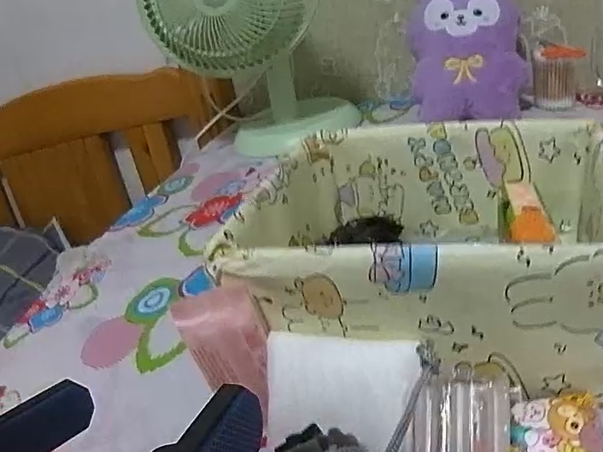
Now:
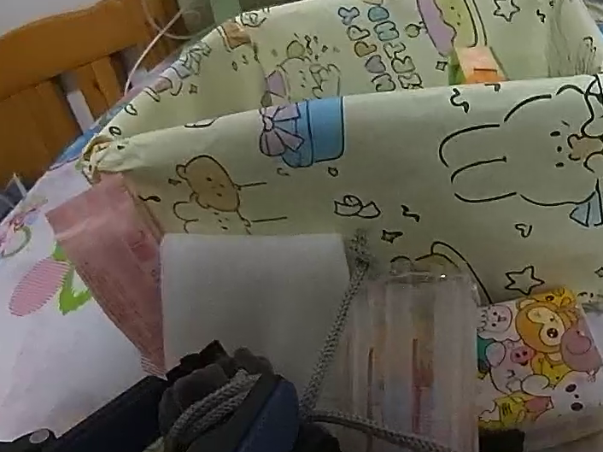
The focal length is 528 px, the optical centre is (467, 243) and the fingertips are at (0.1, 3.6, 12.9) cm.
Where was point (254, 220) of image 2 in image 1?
[351, 326]
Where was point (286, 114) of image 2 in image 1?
[393, 254]
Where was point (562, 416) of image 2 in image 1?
out of view
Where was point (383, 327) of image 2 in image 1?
[449, 415]
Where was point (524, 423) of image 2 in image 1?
out of view
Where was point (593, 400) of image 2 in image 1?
out of view
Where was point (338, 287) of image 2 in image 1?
[412, 382]
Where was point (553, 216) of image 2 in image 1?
[582, 339]
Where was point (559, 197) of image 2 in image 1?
[588, 326]
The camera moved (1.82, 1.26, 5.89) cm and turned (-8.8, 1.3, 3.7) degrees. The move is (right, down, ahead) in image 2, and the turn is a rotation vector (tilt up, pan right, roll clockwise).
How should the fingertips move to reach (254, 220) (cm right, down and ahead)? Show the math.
Same point in image 1: (351, 326)
Lens distortion: too large to triangulate
Depth ≈ 17.1 cm
Right of the camera ≈ -7.3 cm
Down from the camera ≈ -0.8 cm
From the fingertips = (right, down, depth) - fingertips = (-7.3, -0.8, 17.1) - (0.1, 3.6, 12.9) = (-7.4, -4.4, 4.2) cm
Between the fingers? no
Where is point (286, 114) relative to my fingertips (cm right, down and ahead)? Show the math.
Same point in image 1: (393, 254)
Lens distortion: too large to triangulate
Depth ≈ 14.5 cm
Right of the camera ≈ -5.3 cm
Down from the camera ≈ -3.8 cm
From the fingertips = (right, down, depth) - fingertips = (-5.3, -3.8, 14.5) - (0.1, 3.6, 12.9) = (-5.4, -7.4, 1.6) cm
Between the fingers? no
